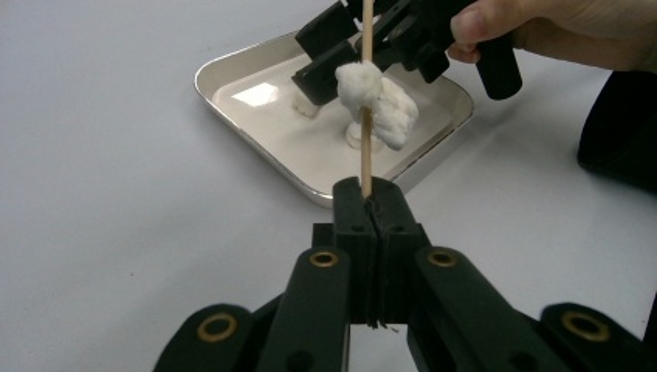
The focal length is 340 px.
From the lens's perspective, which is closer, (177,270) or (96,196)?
(177,270)

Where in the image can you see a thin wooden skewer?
(366, 155)

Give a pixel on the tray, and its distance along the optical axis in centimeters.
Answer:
(233,65), 24.0 centimeters

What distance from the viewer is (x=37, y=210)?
0.542ft

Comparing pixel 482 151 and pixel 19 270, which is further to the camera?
pixel 482 151

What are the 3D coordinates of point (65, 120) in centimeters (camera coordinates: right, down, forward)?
(-16.3, -4.1, 20.6)

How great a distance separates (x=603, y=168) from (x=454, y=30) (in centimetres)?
14.9

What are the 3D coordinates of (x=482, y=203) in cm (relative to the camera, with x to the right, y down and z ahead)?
(9.1, 1.0, 19.9)

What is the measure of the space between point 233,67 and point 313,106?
0.228 feet

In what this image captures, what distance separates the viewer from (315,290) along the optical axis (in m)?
0.061

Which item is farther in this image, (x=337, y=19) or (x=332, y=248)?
(x=337, y=19)

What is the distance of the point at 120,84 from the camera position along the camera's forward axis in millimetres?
234

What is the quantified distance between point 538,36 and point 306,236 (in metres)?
0.180

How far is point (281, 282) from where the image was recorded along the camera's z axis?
155 mm

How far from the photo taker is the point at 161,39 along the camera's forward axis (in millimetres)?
277

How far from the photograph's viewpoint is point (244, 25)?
1.006 feet

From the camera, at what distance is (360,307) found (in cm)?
7.6

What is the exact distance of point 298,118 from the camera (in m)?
0.227
